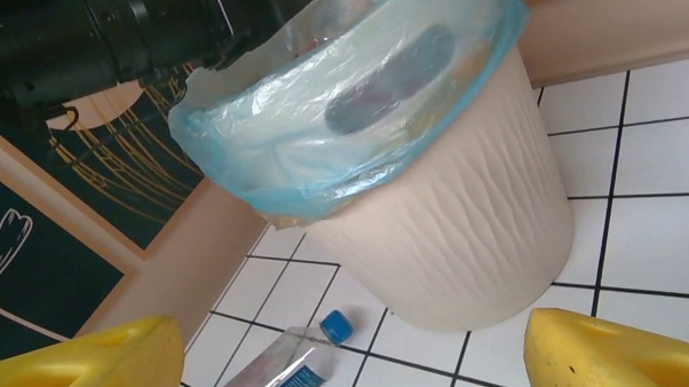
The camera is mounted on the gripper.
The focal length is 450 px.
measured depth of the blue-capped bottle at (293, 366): 0.439 metres
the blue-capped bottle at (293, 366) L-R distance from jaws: 0.049 metres left
